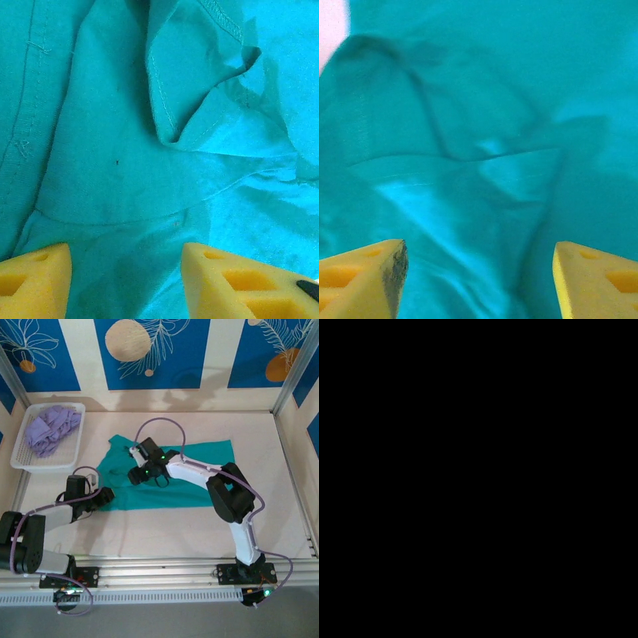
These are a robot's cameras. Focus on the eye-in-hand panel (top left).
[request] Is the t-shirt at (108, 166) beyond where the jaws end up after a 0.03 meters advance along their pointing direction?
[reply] no
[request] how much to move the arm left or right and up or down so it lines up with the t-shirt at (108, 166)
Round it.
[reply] left 0.01 meters; up 0.03 meters
